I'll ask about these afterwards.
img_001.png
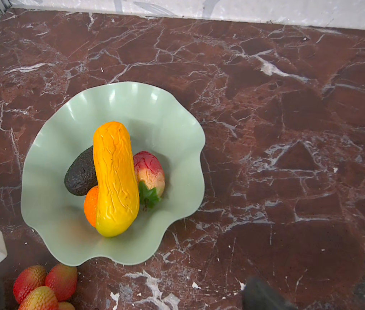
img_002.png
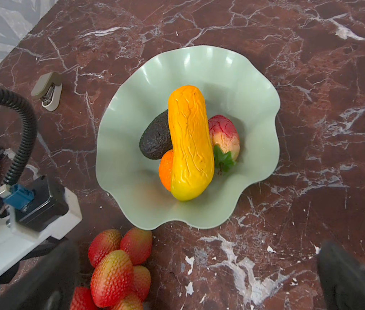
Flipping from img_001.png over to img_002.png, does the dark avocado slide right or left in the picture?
Right.

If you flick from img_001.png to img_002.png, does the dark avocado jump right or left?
Right.

